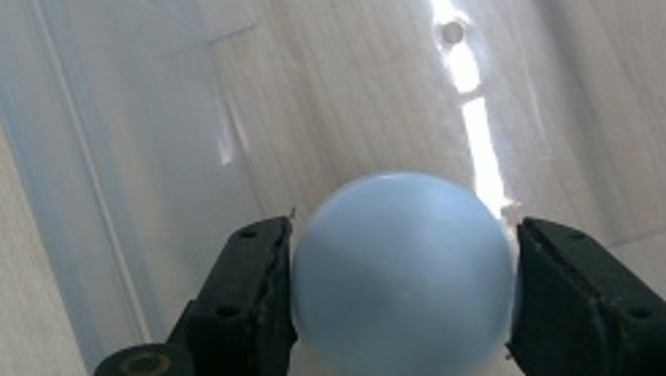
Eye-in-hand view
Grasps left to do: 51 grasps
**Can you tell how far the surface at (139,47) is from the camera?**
17.3 centimeters

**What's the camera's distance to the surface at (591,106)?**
16.7 centimeters

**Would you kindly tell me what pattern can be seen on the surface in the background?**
It has a pale wood-grain pattern.

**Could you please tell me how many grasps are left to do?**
There are 51 grasps left to do.

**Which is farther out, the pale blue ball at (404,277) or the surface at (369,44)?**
the surface at (369,44)

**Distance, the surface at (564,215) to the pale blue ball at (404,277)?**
9.8 centimeters

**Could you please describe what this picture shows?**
A pale blue ball sits between the two black fingers of a gripper, above a clear plastic surface with light wood-look material visible through it.

